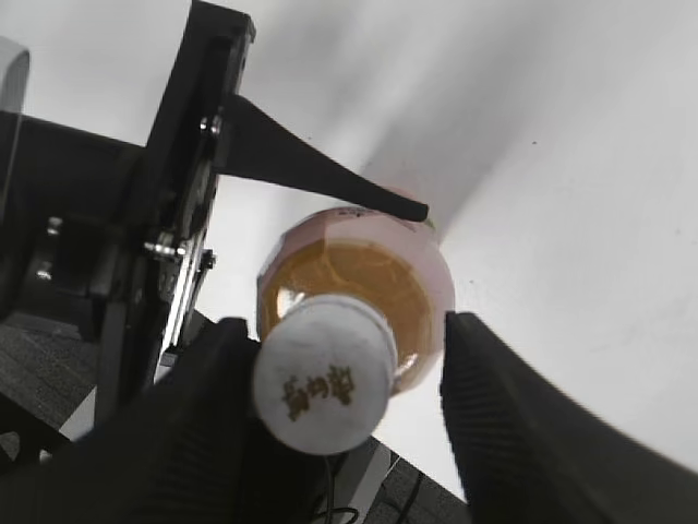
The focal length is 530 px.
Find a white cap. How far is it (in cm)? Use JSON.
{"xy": [325, 365], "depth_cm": 11.0}
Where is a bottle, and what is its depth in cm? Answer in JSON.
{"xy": [354, 284], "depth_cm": 14.5}
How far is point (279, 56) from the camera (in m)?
0.31
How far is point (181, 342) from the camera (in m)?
0.19
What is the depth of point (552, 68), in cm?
29.4
